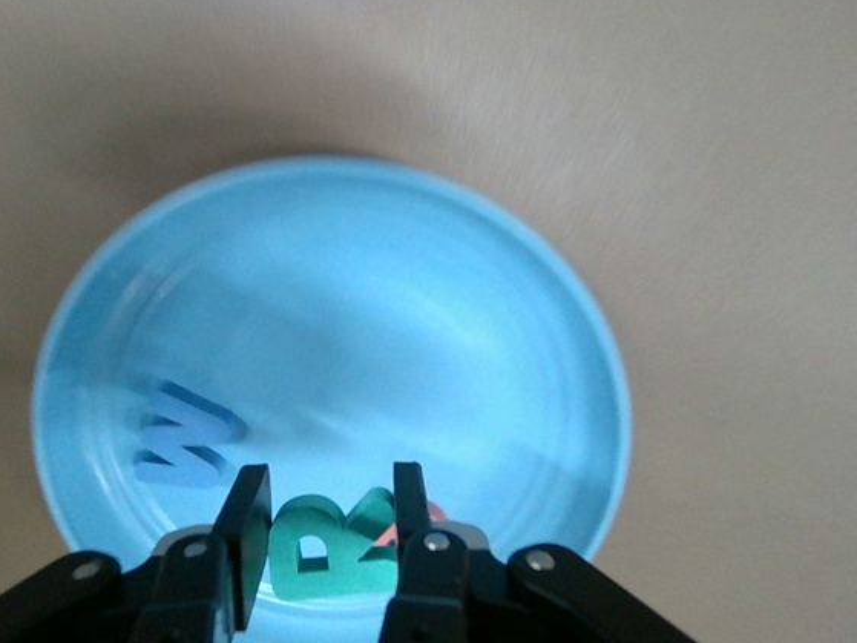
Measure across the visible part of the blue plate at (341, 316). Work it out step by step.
Real size ≈ 18.2 cm
Opposite edges: (38, 366), (616, 352)
Size in the image = √((616 - 38)² + (366 - 352)²) = 578 px
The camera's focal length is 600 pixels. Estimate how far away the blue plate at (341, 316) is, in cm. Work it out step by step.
Distance = focal length · real size / size in the image = 600 · 18.2 / 578 = 18.9 cm
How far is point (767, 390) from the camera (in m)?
0.22
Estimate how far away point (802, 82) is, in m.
0.19
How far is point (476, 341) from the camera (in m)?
0.21
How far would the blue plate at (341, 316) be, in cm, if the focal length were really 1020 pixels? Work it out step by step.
Distance = focal length · real size / size in the image = 1020 · 18.2 / 578 = 32.1 cm
